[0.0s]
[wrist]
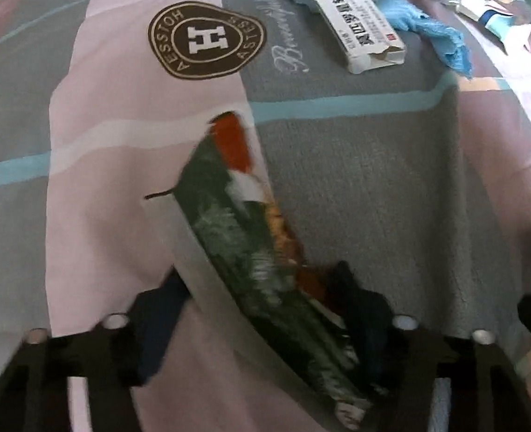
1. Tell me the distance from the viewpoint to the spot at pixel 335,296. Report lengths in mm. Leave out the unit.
106
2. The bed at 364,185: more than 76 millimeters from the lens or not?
yes
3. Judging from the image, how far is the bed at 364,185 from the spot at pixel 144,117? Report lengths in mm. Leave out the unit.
123
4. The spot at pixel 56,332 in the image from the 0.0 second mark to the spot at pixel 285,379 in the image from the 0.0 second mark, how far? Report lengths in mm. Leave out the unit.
111
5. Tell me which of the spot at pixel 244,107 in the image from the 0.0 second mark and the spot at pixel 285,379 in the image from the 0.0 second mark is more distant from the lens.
spot at pixel 244,107 in the image from the 0.0 second mark
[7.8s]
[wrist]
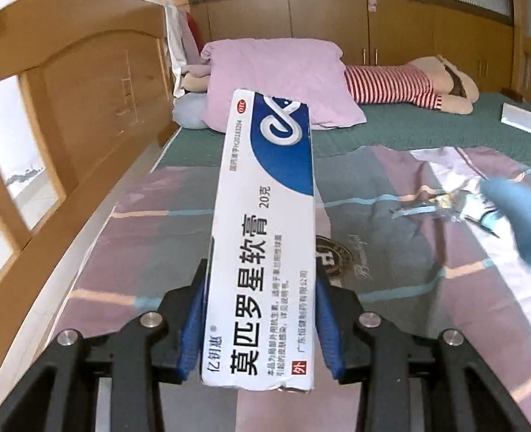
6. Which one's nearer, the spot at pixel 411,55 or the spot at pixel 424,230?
spot at pixel 424,230
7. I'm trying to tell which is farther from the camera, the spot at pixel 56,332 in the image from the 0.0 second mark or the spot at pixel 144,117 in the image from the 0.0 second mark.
spot at pixel 144,117 in the image from the 0.0 second mark
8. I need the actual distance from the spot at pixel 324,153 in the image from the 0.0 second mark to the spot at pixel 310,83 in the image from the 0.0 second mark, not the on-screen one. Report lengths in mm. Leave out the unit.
49
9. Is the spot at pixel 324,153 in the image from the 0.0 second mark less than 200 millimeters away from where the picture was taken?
yes
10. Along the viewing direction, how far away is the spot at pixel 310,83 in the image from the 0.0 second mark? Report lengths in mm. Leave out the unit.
156
